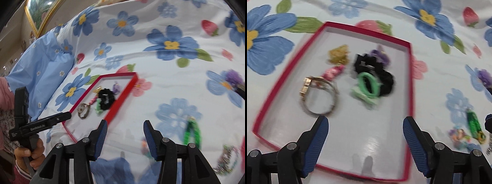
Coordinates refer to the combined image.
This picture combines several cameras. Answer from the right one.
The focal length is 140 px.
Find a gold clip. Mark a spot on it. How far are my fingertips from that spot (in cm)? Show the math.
Where the fingertips would meet: pixel (365, 119), depth ≈ 13.1 cm
Gold clip: pixel (338, 55), depth ≈ 25.3 cm
Forward = object depth − fingertip depth = 25.3 − 13.1 = 12.2 cm
Right of the fingertips ≈ -5.0 cm
Down from the fingertips ≈ -8.6 cm
Total distance = √(forward² + right² + down²) = √(12.2² + (-5.0)² + (-8.6)²) = 15.7 cm
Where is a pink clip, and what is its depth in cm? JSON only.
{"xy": [333, 73], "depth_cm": 23.8}
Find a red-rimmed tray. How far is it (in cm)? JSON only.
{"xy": [336, 26], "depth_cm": 31.6}
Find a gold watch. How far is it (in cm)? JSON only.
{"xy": [319, 97], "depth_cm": 21.4}
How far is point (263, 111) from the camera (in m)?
0.156
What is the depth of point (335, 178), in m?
0.133
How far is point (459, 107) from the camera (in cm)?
27.2
